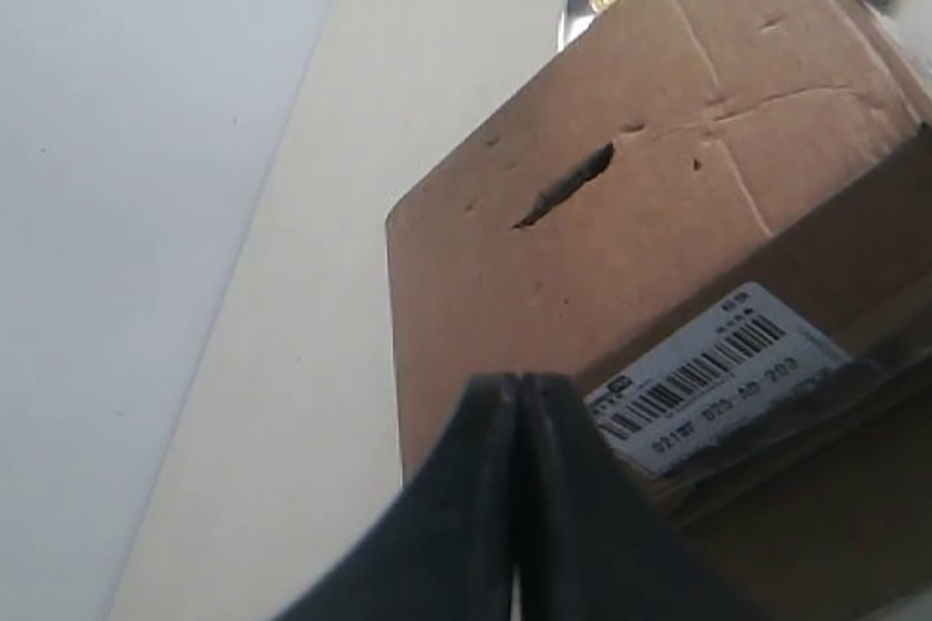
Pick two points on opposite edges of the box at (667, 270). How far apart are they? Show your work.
Physical size ~ 15.8 cm
Edges: (511, 98), (811, 428)
Apparent size = sqrt((811 - 511)**2 + (428 - 98)**2) = 446 px
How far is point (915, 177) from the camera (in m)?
0.230
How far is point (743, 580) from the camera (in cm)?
31.9
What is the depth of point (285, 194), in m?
0.751
